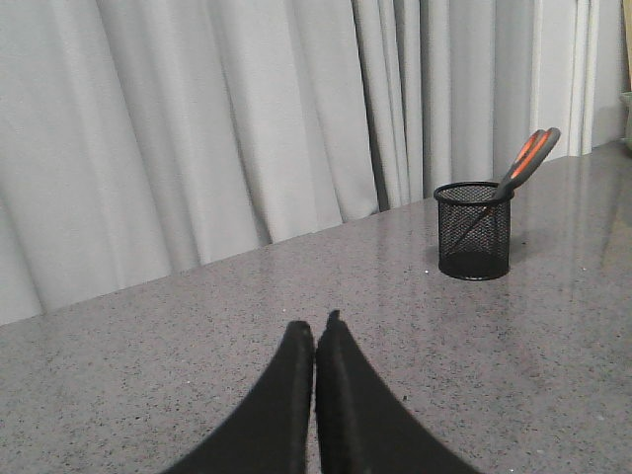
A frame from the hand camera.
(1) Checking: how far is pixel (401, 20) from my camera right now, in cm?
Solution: 78.2 centimetres
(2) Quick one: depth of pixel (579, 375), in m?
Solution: 0.393 metres
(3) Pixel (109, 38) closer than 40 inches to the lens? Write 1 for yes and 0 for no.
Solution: 1
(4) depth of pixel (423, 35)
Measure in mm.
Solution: 825 millimetres
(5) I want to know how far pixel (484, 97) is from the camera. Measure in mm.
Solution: 918 millimetres
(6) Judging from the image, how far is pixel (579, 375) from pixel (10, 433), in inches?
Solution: 17.9 inches
